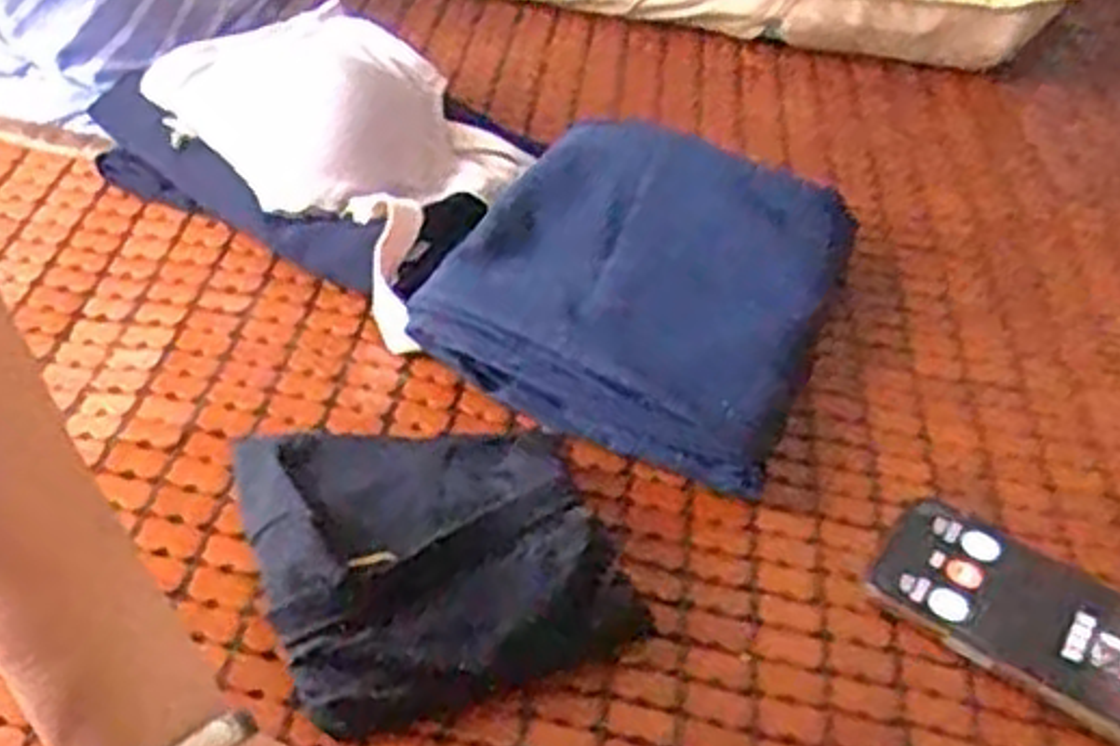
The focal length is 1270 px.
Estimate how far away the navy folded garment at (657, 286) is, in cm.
72.0
